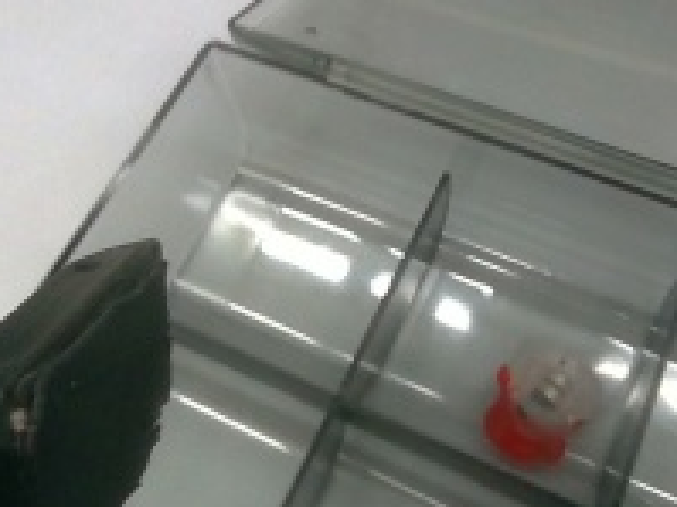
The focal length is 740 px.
Question: what depth is the box near (171, 151) at
Answer in centimeters.
Answer: Depth: 18.1 centimetres.

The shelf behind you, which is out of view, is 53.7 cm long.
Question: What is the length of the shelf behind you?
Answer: 53.7 cm

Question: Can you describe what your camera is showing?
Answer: A clear plastic container with dividers and an open lid sits on a white surface, with a small red and clear object in one compartment and a dark gripper finger at the left edge.

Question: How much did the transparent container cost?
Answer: I can't tell from the photo.

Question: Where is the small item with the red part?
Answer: In a compartment of the clear container.

Question: which of the spot at pixel (42, 35) and the spot at pixel (39, 260) does the camera see from farther away
Answer: The spot at pixel (42, 35) is further.

